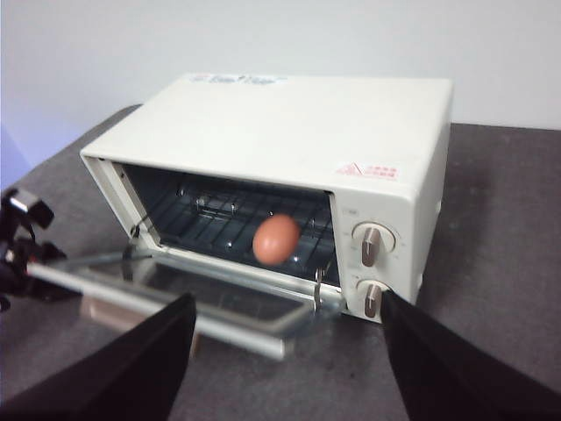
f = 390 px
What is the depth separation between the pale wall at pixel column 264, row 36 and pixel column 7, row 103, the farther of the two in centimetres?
by 32.8 cm
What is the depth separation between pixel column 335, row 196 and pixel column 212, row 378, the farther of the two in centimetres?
by 10.3 cm
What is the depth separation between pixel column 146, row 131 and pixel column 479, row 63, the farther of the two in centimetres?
by 20.2 cm
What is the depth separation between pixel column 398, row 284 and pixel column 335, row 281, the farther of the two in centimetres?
by 5.5 cm
